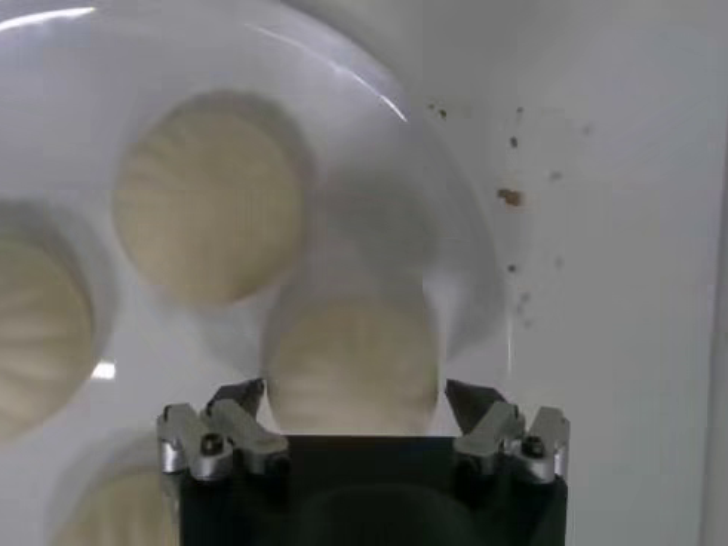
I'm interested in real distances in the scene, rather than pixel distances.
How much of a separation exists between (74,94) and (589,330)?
0.29m

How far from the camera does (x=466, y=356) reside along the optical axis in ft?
0.85

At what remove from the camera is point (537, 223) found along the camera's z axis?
0.915 feet

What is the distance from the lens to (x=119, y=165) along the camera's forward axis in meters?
0.21

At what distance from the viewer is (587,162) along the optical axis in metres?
0.29

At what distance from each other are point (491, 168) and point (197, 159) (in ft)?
0.51

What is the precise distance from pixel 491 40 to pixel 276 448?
0.766 ft

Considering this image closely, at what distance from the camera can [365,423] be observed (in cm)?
21.7

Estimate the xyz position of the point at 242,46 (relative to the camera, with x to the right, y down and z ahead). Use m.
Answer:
(-0.053, -0.098, 0.208)

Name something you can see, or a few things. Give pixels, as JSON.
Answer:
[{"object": "baozi", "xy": [350, 361]}]

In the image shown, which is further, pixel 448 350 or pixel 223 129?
pixel 448 350

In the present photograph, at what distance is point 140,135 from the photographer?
0.21m

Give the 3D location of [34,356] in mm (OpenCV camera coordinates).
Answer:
(-126, 32, 176)

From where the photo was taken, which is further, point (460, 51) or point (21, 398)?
point (460, 51)

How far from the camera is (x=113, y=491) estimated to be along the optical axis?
0.21 meters

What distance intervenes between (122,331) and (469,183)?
19.0cm

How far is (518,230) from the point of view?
0.905 feet

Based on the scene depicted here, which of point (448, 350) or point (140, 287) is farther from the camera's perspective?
point (448, 350)
